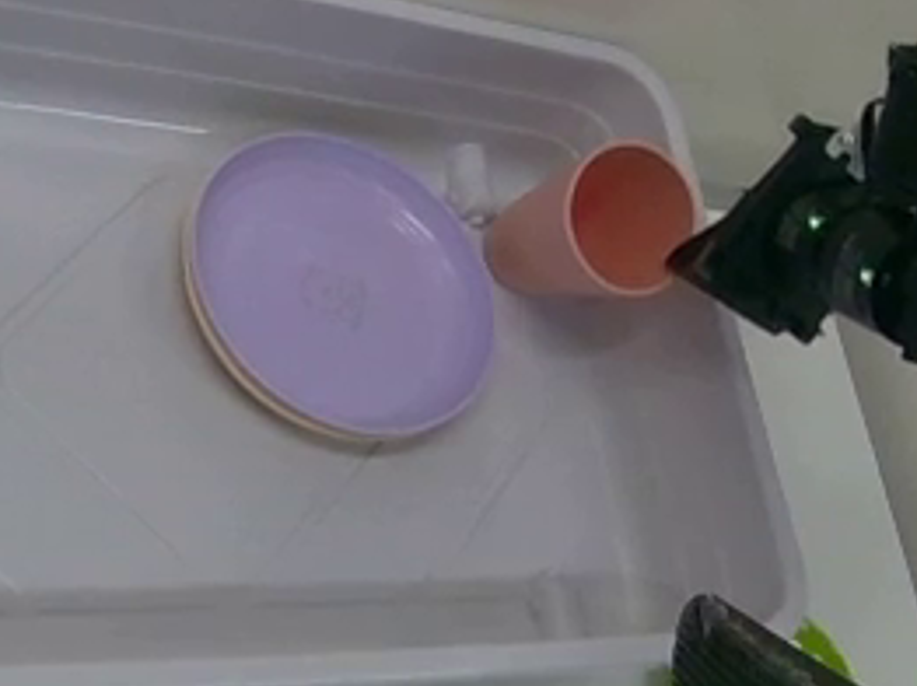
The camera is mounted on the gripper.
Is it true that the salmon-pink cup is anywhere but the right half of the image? No.
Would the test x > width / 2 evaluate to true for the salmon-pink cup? Yes.
